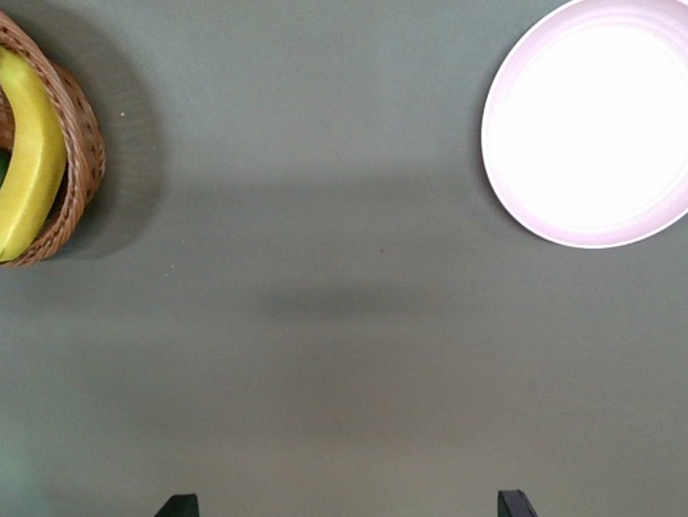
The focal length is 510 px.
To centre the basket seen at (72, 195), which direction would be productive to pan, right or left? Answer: Left
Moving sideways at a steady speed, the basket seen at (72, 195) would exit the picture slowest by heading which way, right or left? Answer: Right
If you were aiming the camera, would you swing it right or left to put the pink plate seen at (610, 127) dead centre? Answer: Right
